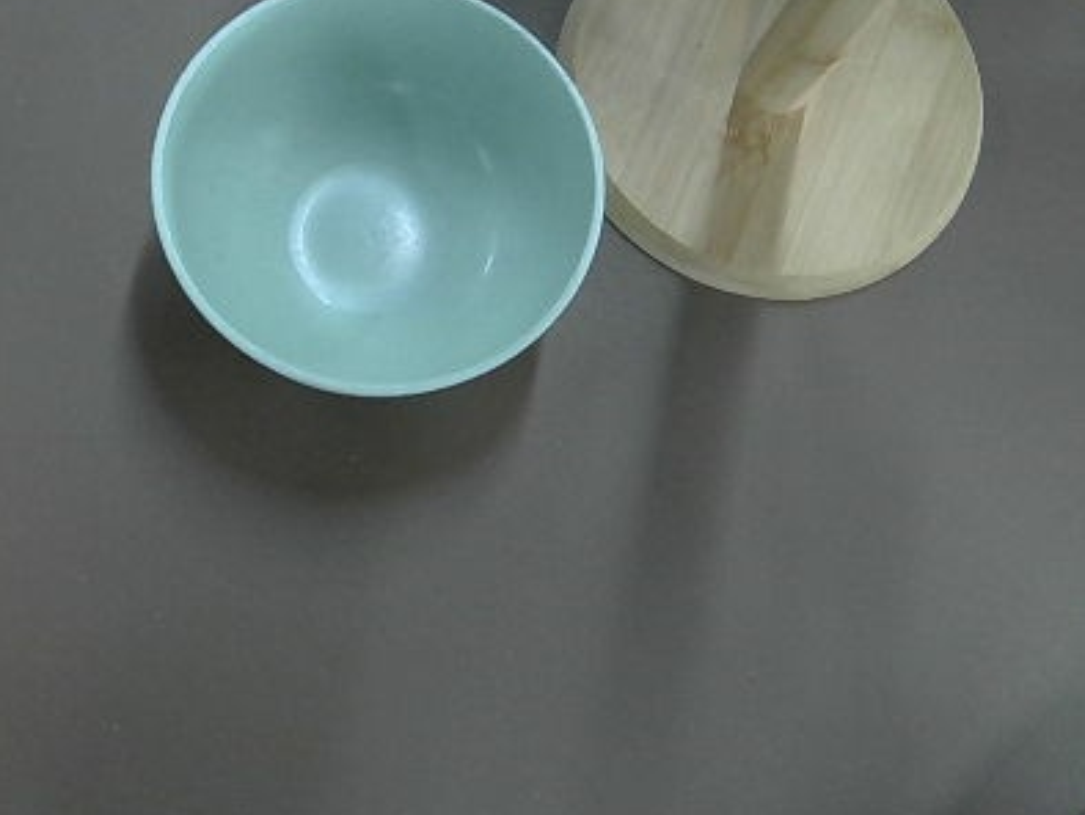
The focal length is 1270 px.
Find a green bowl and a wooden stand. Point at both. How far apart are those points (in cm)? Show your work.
Green bowl: at (375, 183), depth ≈ 42.7 cm
Wooden stand: at (769, 94), depth ≈ 42.7 cm
Difference in the image plane ≈ 13.5 cm
Depth difference = 42.7 - 42.7 = 0.0 cm
Total distance = √(difference in the image plane² + depth difference²) = √(13.5² + 0.0²) = 13.5 cm
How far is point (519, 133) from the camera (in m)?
0.405
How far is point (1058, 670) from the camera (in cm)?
39.9
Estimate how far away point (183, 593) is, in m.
0.394
